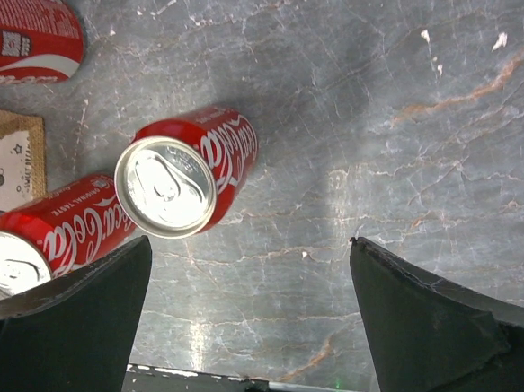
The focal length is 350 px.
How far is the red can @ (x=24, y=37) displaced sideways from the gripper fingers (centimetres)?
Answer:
Left: 13.4 cm.
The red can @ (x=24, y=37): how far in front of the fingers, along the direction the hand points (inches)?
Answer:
5.1 in.
